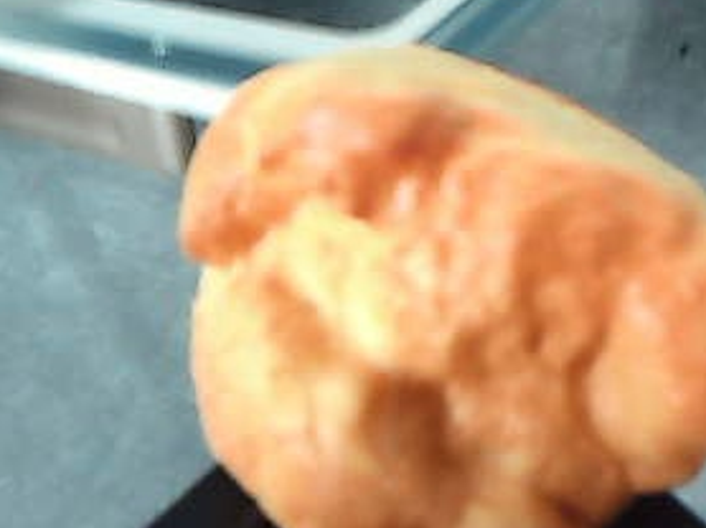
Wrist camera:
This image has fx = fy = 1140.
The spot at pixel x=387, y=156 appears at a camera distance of nine centimetres.
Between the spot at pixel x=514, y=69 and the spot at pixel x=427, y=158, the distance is thirty-one centimetres.
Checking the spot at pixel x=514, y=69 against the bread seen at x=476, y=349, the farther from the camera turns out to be the spot at pixel x=514, y=69.
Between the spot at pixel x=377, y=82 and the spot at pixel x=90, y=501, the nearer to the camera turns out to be the spot at pixel x=377, y=82.
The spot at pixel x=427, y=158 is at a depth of nine centimetres.
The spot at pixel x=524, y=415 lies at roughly nine centimetres from the camera.
